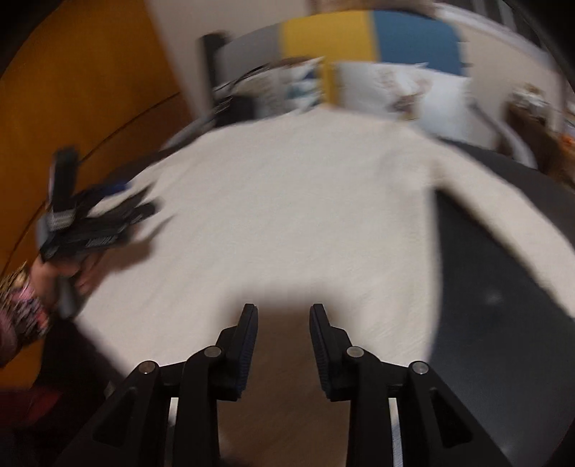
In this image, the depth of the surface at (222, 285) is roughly 17.8 centimetres.
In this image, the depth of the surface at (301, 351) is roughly 13.4 centimetres.
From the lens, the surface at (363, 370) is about 6.5 centimetres away.
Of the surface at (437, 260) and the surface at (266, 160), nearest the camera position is the surface at (437, 260).
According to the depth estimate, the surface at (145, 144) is 101.1 centimetres from the camera.
